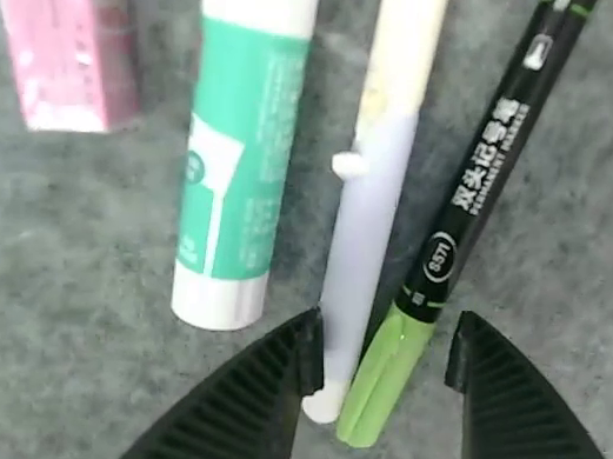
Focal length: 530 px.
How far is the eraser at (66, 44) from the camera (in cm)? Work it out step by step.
Actual span ≈ 2.3 cm
Endpoints: (10, 54), (133, 33)
Span in the image = √((133 − 10)² + (54 − 33)²) = 125 px
Distance from the camera = focal length × actual span / span in the image = 530 × 2.3 / 125 = 9.8 cm
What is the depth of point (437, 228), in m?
0.12
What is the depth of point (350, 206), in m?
0.12
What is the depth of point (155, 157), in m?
0.12
